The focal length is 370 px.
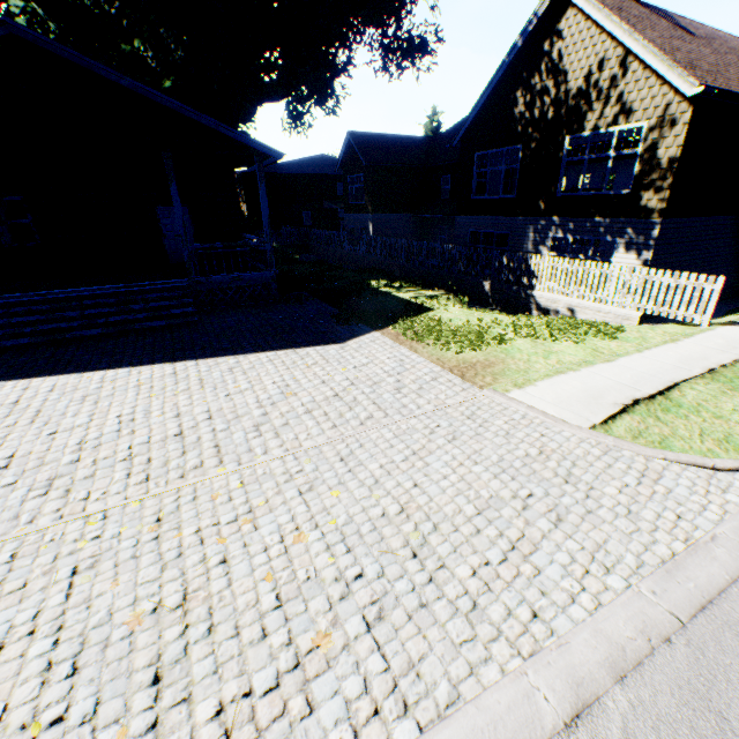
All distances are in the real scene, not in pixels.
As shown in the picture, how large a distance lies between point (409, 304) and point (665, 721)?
11052 mm

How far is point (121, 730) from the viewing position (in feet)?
7.52

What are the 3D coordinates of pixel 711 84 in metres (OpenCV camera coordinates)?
(9.83, -8.17, 10.61)

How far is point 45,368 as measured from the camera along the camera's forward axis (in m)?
7.82

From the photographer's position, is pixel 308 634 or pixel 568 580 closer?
pixel 308 634

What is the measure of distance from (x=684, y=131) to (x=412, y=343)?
10.8 meters

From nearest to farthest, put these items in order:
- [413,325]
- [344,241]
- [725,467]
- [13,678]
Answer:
1. [13,678]
2. [725,467]
3. [413,325]
4. [344,241]

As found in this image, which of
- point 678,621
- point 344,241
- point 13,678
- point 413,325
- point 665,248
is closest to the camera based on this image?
point 13,678

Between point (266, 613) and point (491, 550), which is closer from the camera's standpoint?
point (266, 613)

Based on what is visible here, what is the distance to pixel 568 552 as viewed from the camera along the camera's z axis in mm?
3447

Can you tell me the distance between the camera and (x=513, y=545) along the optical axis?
11.6 ft

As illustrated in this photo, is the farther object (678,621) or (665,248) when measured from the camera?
(665,248)

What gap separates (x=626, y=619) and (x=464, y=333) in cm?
717

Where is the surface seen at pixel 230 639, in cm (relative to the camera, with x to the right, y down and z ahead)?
(-104, 202, 276)

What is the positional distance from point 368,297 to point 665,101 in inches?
427

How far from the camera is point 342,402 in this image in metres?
6.26

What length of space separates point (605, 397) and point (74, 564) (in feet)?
23.7

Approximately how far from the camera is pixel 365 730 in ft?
7.55

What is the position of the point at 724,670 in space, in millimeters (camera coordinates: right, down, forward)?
(2468, 2091, 2568)

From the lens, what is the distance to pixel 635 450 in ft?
15.6

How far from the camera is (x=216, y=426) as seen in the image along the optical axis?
222 inches

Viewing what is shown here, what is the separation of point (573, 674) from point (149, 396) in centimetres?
687

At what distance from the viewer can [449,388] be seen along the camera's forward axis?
667cm
